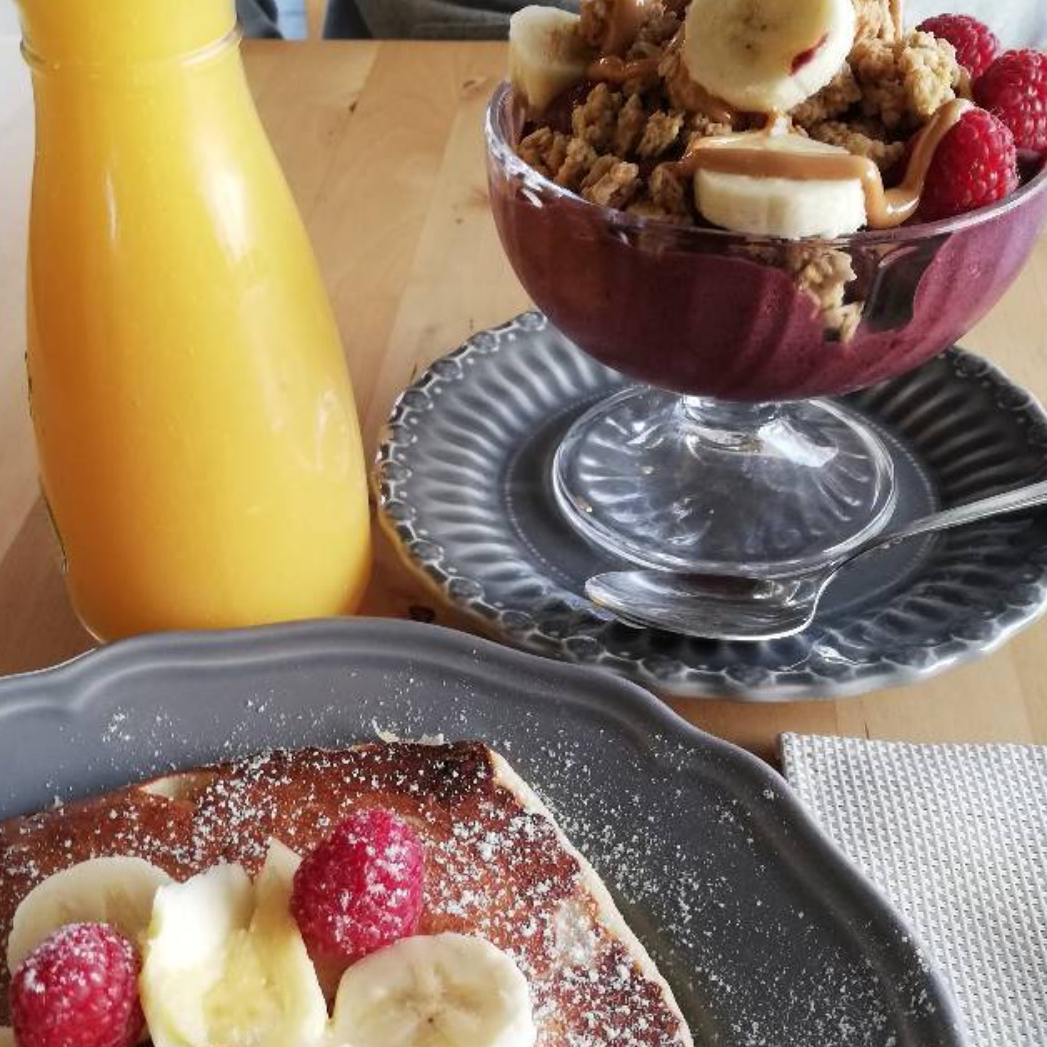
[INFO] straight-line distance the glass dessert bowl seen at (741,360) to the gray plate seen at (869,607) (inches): 2
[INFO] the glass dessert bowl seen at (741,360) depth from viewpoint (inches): 17
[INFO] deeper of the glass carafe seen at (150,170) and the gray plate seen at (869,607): gray plate
